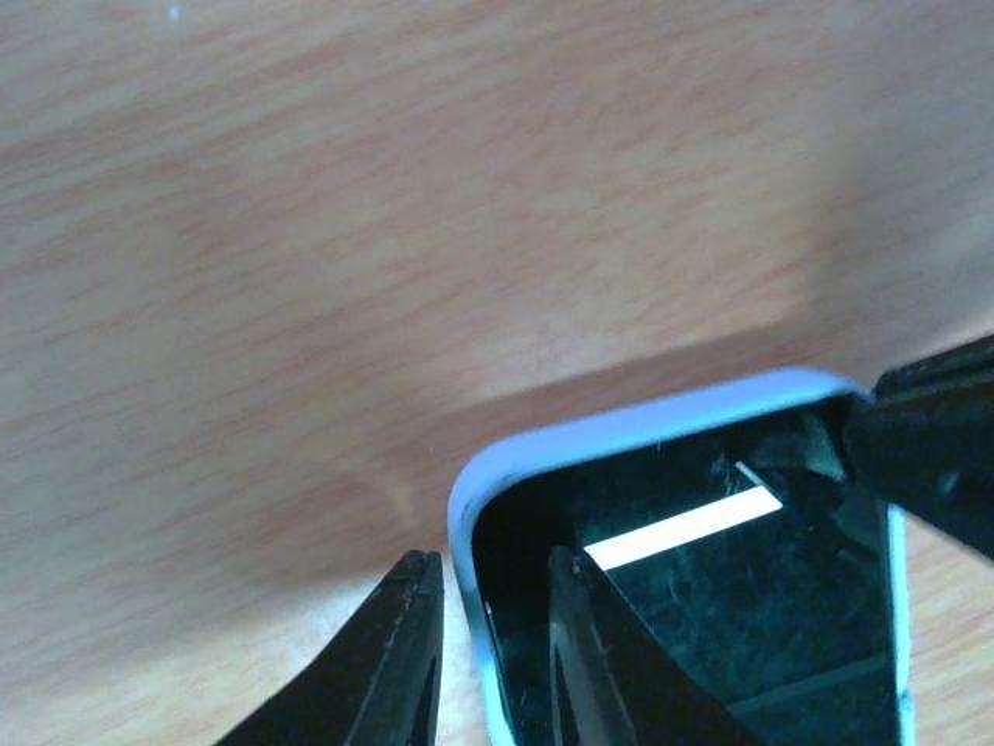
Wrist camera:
(1) From the jaws, how far left or right is the phone seen at (712, 498)?
A: 1.4 inches to the right
B: 1.4 inches to the left
Solution: A: 1.4 inches to the right
(2) How far is the phone seen at (712, 498) from me, looking through this camera?
A: 2.4 inches
B: 3.9 inches
Solution: B: 3.9 inches
